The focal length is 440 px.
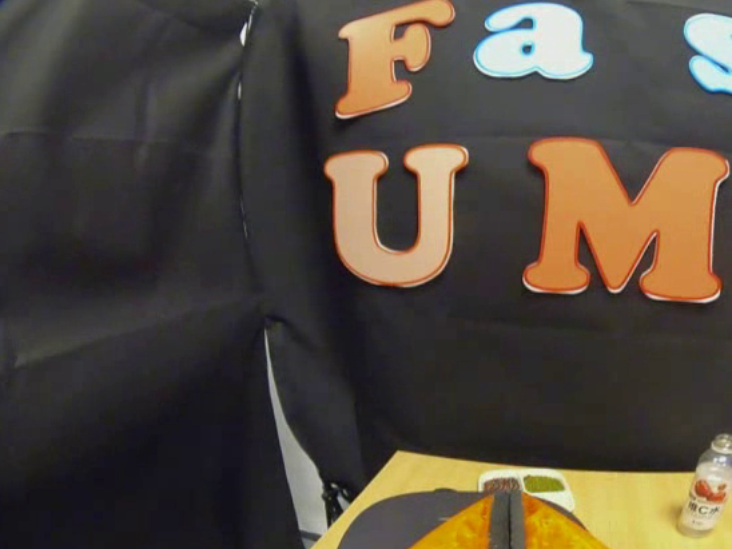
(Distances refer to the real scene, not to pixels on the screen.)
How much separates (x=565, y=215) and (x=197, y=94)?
878 millimetres

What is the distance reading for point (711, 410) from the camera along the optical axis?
1.737 feet

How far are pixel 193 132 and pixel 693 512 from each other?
1.26m

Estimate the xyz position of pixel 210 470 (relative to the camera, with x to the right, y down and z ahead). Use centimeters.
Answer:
(-39.9, 48.6, 86.0)

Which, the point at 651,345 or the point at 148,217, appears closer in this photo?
the point at 651,345

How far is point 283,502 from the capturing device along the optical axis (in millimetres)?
1061

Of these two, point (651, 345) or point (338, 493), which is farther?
point (338, 493)

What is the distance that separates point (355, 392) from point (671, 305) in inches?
28.78

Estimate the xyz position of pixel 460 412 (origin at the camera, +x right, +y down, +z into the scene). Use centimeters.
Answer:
(18.0, 31.4, 80.2)

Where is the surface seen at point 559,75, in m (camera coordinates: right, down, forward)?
(0.314, -0.425, 0.645)

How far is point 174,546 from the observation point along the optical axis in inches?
27.76

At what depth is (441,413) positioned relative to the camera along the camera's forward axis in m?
0.83

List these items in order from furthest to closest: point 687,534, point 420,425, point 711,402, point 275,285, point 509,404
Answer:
point 275,285 > point 420,425 > point 509,404 > point 711,402 > point 687,534

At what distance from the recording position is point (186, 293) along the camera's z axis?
33.77 inches

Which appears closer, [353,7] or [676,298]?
[676,298]

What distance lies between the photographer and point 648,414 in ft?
1.95

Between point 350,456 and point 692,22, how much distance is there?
1.41m

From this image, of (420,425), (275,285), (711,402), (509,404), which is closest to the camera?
(711,402)

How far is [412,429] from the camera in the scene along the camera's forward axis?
871 mm

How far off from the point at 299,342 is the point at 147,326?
15.93 inches

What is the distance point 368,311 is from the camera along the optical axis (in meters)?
0.90

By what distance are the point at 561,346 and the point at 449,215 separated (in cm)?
34.1

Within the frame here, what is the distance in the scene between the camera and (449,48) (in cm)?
75.5
